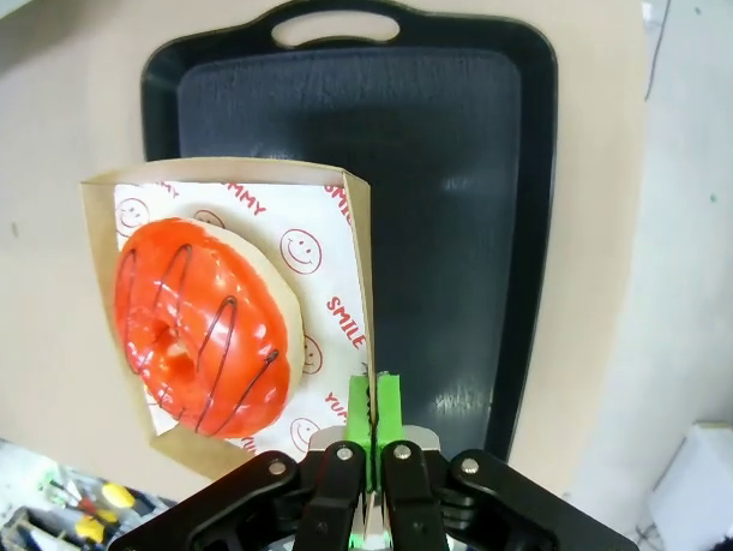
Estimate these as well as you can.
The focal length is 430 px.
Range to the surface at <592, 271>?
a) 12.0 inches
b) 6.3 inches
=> a)
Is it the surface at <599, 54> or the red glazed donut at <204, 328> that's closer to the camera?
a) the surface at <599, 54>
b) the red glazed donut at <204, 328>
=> b)
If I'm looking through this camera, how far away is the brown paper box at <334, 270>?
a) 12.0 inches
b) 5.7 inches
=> b)
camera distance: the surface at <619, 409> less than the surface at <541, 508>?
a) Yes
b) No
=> b)
